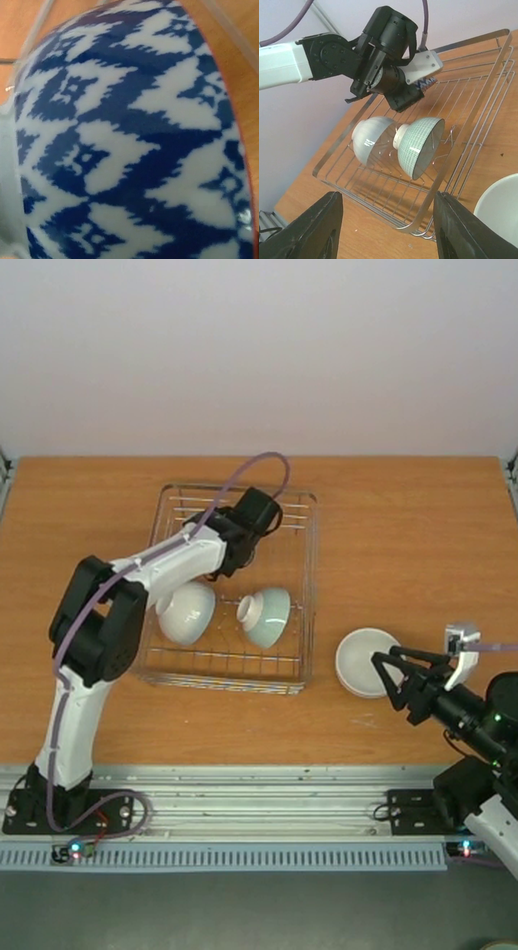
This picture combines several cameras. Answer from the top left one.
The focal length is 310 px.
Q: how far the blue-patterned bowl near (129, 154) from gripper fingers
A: 4.7 cm in a straight line.
